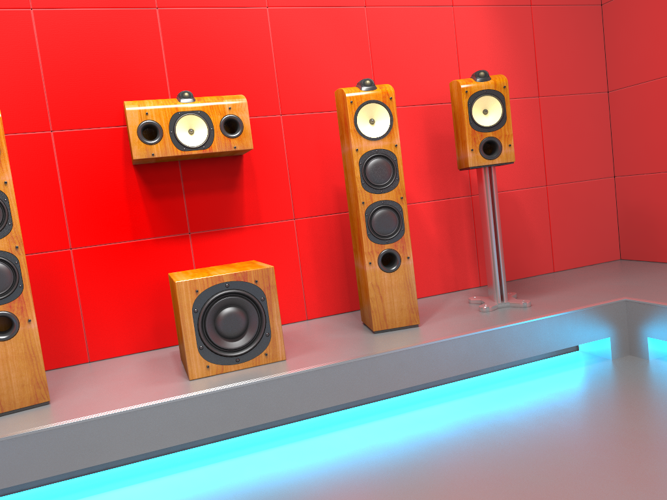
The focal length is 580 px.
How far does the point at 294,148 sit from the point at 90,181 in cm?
93

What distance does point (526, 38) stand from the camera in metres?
3.19

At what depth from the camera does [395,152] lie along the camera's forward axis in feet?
7.76

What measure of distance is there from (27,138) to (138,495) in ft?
4.98

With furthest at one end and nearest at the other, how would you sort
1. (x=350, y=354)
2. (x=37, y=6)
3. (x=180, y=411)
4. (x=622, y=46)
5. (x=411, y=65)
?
1. (x=622, y=46)
2. (x=411, y=65)
3. (x=37, y=6)
4. (x=350, y=354)
5. (x=180, y=411)

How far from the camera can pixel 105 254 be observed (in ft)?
8.25

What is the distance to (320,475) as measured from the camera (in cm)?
177

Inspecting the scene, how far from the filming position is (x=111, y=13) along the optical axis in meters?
2.48

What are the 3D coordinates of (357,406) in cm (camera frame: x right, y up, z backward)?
(10, -62, -230)

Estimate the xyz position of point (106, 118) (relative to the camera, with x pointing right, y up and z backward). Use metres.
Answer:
(-0.98, 0.57, -2.49)

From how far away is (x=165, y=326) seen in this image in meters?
2.61

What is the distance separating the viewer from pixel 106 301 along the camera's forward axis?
252cm

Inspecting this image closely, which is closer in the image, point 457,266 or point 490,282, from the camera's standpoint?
point 490,282

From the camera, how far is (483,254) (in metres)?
3.17

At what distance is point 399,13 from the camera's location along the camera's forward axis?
293 centimetres

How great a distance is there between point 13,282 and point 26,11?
3.91ft

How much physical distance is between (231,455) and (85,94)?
1.61 meters

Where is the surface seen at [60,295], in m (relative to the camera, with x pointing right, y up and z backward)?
(-1.16, -0.19, -2.46)

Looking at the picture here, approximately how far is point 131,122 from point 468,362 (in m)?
1.63

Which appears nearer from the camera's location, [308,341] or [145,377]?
[145,377]

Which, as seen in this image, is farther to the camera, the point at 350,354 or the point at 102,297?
the point at 102,297

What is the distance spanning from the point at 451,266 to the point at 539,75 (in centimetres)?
119

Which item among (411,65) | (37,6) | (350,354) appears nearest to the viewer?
(350,354)
